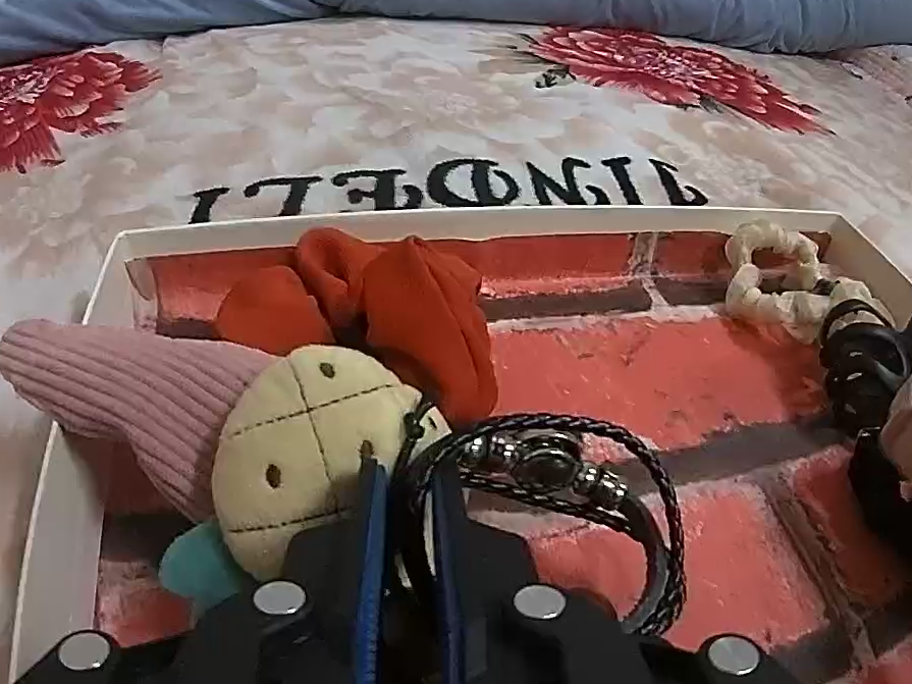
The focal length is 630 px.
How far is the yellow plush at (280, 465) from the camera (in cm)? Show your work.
True size ~ 4.9 cm
Edge pixels: (220, 527), (380, 364)
Size in pixels = sqrt((380 - 220)**2 + (527 - 364)**2) = 228 px
Depth = focal length * true size / size in pixels = 630 * 4.9 / 228 = 13.5 cm
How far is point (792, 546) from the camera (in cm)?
15.8
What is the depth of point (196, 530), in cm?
12.6
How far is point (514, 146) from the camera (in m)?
0.348
